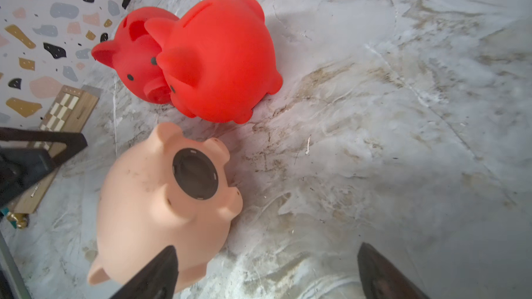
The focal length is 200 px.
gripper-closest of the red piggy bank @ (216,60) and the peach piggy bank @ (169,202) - The peach piggy bank.
